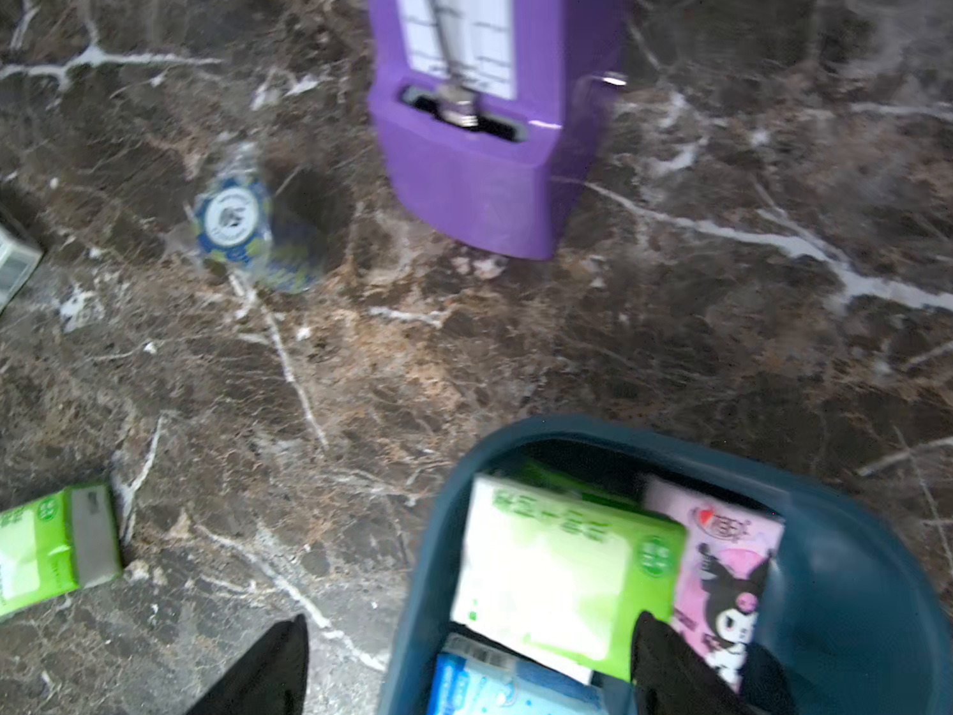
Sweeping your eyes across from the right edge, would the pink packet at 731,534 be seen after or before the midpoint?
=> before
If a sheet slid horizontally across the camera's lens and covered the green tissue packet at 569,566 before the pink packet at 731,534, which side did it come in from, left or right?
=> left
